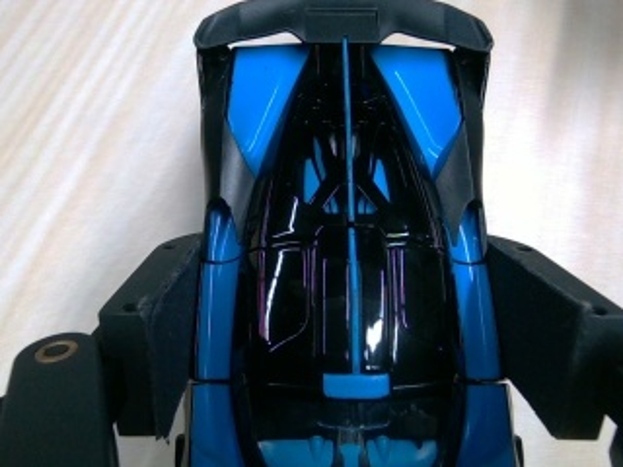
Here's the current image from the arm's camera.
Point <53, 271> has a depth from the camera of 12.2 centimeters.
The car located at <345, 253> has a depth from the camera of 7.8 centimeters.
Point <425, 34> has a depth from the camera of 8.7 centimeters.
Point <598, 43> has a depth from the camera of 15.3 centimeters.
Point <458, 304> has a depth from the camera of 7.9 centimeters.
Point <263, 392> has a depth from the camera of 7.6 centimeters.
